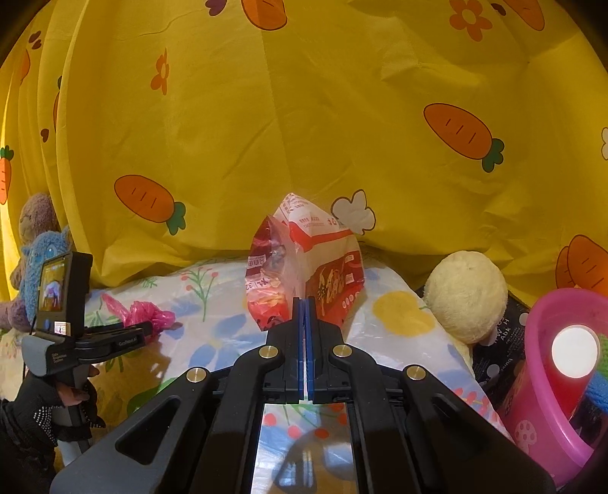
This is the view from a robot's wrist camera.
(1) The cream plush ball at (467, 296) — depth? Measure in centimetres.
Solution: about 24.9 cm
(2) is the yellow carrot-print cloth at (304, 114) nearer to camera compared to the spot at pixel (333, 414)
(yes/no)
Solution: no
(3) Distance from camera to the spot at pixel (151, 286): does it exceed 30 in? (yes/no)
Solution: no
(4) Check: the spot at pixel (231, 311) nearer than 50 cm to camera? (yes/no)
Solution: yes
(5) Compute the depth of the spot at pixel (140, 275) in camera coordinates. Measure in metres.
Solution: about 0.373 m
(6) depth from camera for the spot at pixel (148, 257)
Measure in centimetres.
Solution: about 37.4 cm
